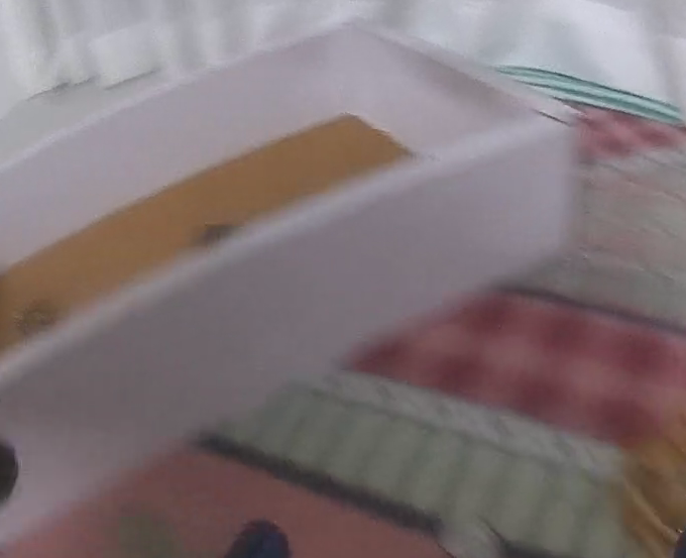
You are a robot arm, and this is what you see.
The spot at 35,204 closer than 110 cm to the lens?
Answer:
Yes
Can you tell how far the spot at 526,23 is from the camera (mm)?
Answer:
604 mm from the camera.
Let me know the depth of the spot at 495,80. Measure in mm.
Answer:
The depth is 394 mm.
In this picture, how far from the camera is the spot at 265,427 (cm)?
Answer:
That's 33.2 cm.
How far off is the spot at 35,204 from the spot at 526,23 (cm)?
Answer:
~51.7 cm
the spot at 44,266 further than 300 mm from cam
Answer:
Yes
